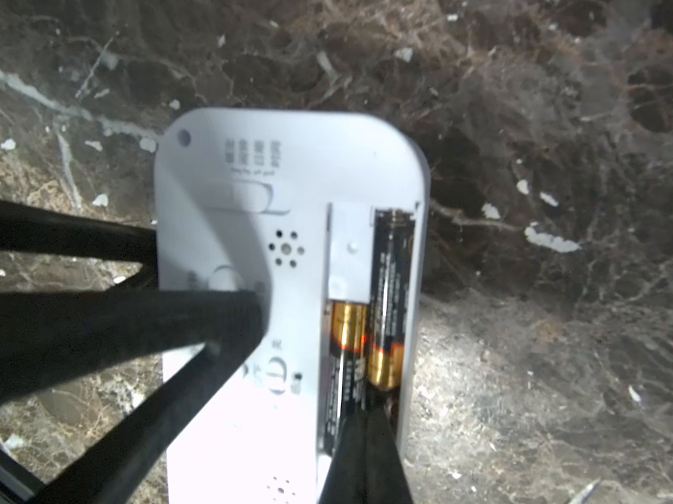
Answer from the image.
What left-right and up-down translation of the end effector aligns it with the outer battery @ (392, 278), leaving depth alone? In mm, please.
right by 8 and up by 38

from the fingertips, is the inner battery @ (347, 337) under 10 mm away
no

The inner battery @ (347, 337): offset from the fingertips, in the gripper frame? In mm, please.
left by 4, up by 22 and forward by 9

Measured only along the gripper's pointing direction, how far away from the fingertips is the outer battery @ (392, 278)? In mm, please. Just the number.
12

